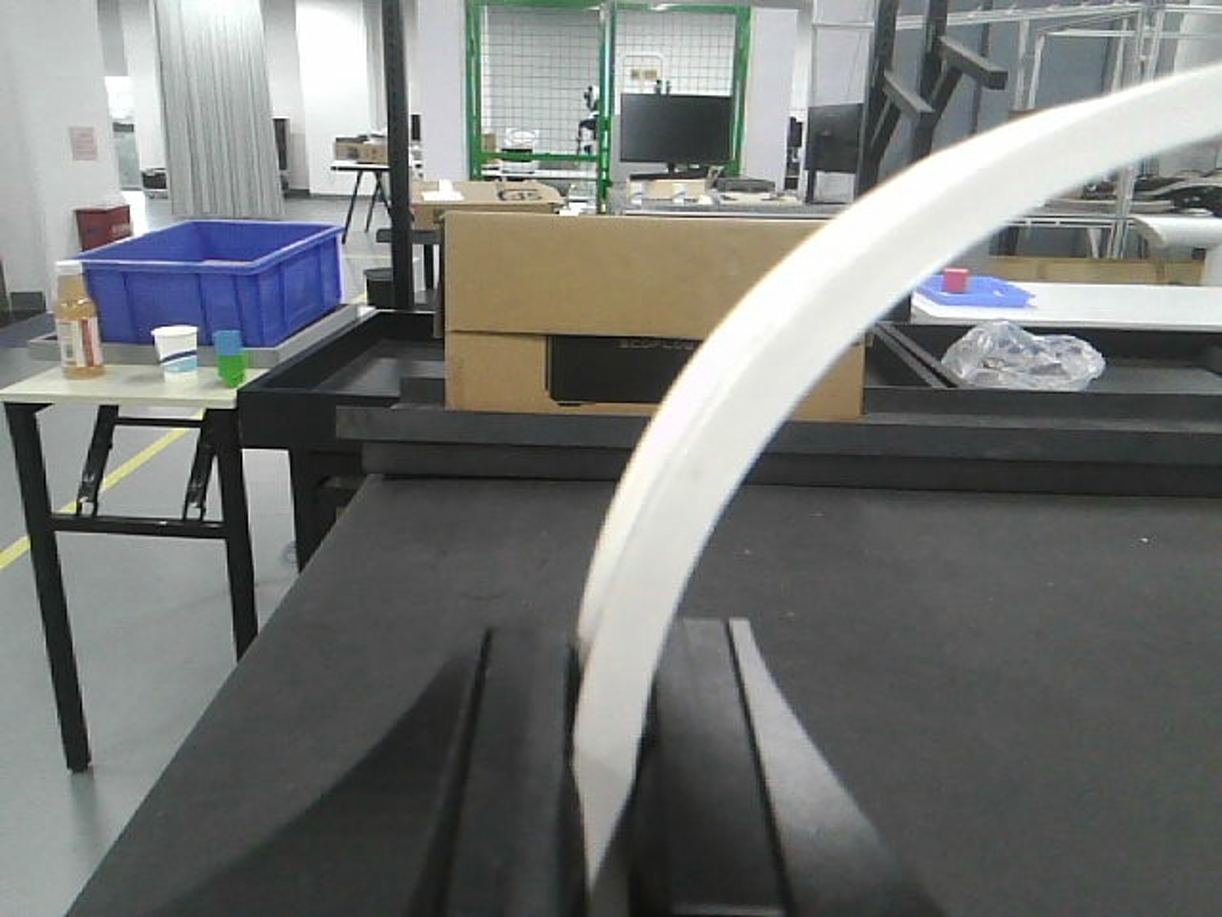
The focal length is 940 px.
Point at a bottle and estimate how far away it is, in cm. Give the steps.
Position in the image: (77, 321)
Endpoints: (68, 263), (83, 376)
Span in the image = √((83 − 68)² + (376 − 263)²) = 114 px
Physical span ≈ 17.6 cm
Distance = focal length × physical span ÷ span in the image = 940 × 17.6 ÷ 114 = 145.1 cm
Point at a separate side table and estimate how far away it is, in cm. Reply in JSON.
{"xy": [115, 383], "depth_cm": 147.8}
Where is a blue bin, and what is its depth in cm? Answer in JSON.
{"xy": [212, 268], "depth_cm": 153.1}
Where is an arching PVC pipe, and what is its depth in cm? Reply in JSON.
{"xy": [764, 365], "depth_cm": 8.4}
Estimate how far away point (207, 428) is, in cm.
148.8
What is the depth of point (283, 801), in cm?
56.2
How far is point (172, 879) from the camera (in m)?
0.506
